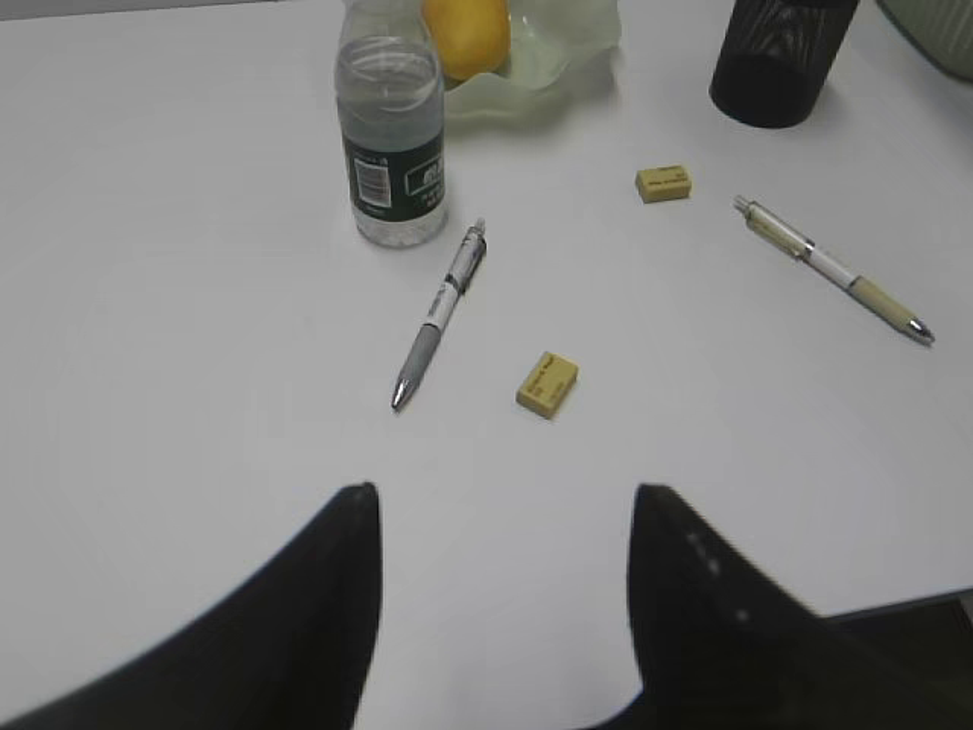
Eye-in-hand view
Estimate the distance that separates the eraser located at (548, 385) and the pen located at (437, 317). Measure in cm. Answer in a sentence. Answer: Going straight from the eraser located at (548, 385) to the pen located at (437, 317) covers 7.8 centimeters.
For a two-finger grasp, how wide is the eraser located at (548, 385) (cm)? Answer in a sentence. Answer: The span of the eraser located at (548, 385) from edge to edge is 2.4 centimeters.
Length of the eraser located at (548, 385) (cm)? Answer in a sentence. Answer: The actual length of the eraser located at (548, 385) is close to 3.5 centimeters.
